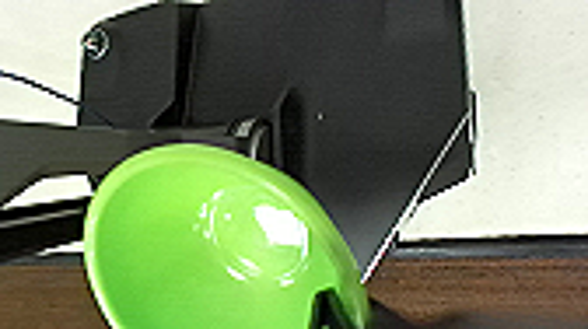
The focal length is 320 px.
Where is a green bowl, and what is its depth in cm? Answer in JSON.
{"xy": [218, 236], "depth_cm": 17.1}
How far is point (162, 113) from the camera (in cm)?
51.0
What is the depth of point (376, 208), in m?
0.386
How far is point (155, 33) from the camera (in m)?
0.544
